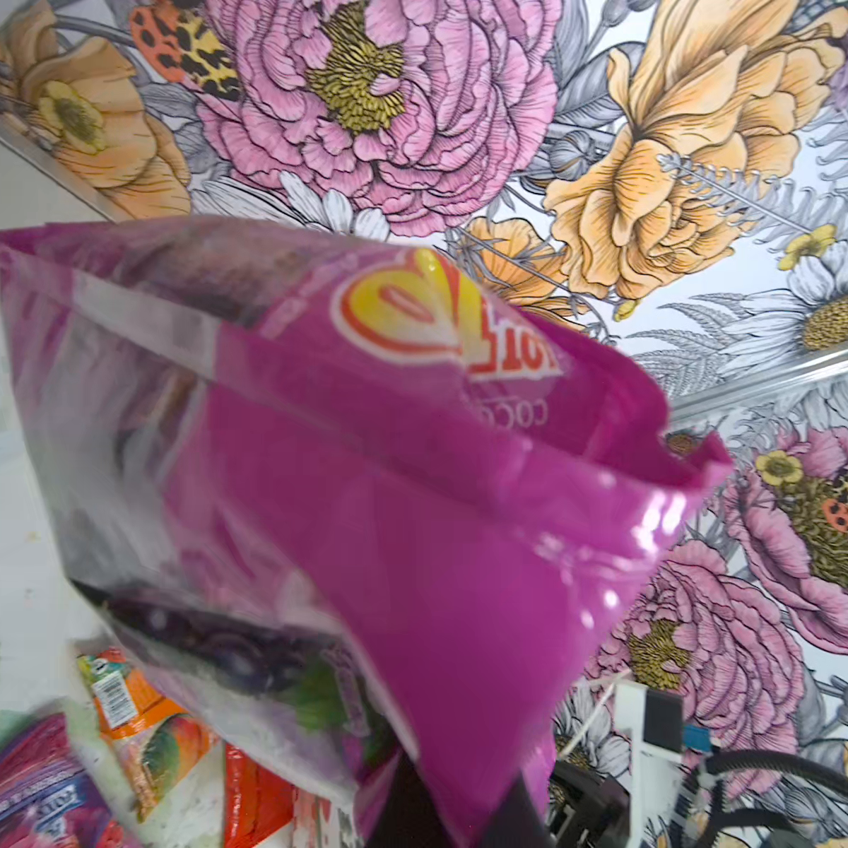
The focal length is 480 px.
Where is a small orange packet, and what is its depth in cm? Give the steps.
Position in the image: (261, 796)
Edge pixels: (225, 796), (295, 797)
Size in pixels = √((295 − 225)² + (797 − 796)²) = 70 px
Physical size ≈ 7.0 cm
Depth = focal length × physical size / size in pixels = 480 × 7.0 / 70 = 48.0 cm
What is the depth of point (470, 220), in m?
0.575
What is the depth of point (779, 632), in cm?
68.8
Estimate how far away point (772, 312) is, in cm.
71.5
